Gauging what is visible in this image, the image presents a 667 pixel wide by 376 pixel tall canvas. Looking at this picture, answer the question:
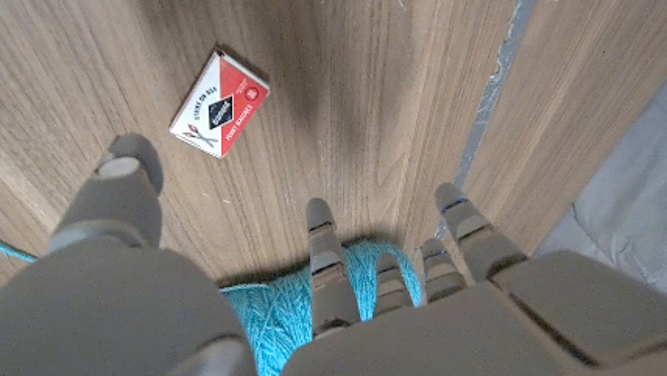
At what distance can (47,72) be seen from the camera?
0.597 ft

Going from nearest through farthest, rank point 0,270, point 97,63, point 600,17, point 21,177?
point 97,63 < point 21,177 < point 0,270 < point 600,17

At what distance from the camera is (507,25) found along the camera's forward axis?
0.27 metres

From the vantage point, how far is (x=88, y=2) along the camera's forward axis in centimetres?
17.1

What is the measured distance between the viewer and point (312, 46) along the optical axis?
22.5 cm

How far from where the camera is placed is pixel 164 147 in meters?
0.23

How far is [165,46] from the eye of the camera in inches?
7.65

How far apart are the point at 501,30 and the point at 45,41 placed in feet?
0.94

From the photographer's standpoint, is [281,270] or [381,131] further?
[281,270]

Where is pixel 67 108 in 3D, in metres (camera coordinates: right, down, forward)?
(-0.144, -0.039, 0.195)

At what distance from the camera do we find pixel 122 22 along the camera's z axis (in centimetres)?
18.1

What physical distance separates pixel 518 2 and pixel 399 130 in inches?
4.61

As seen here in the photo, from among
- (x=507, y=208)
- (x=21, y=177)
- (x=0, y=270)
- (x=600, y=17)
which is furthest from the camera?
(x=507, y=208)

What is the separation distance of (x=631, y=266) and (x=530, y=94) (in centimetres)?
33.0

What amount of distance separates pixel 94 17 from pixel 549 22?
12.30 inches

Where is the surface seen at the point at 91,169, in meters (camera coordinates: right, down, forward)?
(-0.151, -0.010, 0.221)

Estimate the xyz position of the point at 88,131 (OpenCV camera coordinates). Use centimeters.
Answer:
(-14.2, -2.9, 20.6)

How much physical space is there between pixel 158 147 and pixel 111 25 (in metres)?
0.07

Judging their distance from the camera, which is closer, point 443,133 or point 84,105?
point 84,105

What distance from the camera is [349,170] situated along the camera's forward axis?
0.31 m

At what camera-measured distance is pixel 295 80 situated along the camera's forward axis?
0.773 ft

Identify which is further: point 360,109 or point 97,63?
point 360,109

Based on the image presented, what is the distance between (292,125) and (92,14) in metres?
0.12
